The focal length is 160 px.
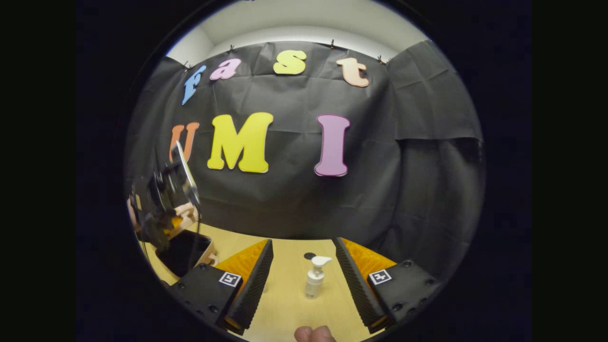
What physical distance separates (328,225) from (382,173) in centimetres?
45.1

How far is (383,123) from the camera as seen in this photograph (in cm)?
76.8

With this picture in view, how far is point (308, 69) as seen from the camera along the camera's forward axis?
663 mm

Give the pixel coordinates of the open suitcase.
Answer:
[182,252]

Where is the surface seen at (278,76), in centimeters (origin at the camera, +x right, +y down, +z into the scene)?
(-12.5, -69.9, 66.9)

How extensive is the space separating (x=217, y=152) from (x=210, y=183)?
195 mm

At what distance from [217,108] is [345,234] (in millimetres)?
1108

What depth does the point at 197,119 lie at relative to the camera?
27.71 inches

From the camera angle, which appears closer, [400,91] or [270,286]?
[270,286]

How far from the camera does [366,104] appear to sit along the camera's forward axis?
27.84 inches

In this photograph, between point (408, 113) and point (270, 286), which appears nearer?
point (270, 286)

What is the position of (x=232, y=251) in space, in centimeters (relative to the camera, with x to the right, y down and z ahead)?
(-32.0, 34.6, 62.0)

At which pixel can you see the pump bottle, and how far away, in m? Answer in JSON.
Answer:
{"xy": [314, 283], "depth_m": 0.350}

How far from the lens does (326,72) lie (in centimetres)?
67.4

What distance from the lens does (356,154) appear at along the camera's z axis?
2.515 feet

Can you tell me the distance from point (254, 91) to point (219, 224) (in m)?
0.88

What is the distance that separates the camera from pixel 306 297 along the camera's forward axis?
381mm

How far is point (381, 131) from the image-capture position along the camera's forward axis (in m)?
0.77
